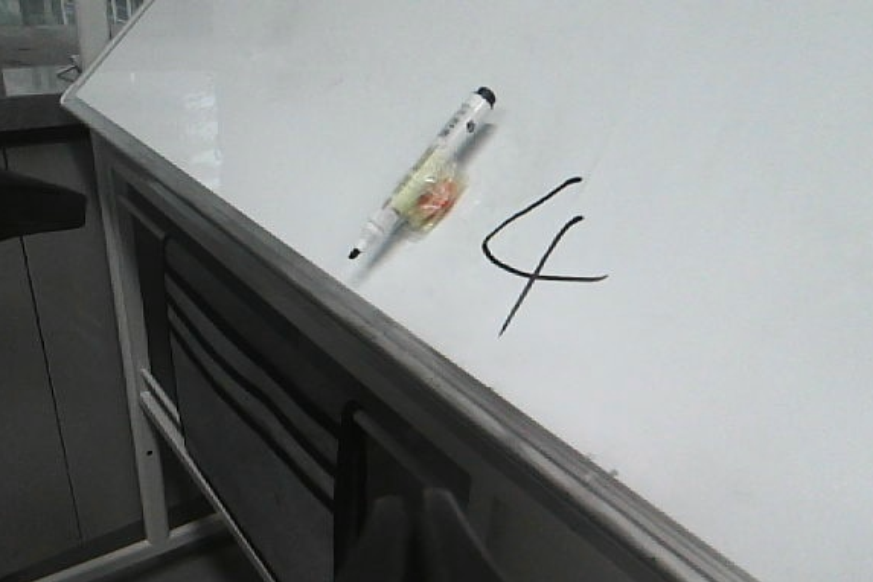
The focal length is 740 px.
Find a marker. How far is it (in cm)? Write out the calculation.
Location: (466, 121)
Edges: (368, 248), (493, 94)
Span in pixels = sqrt((493 - 368)^2 + (248 - 94)^2) = 198 px
Real span: about 11.8 cm
Depth = focal length * real span / span in pixels = 740 * 11.8 / 198 = 44.1 cm
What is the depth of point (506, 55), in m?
0.491
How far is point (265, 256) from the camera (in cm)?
53.0
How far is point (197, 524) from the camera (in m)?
1.411
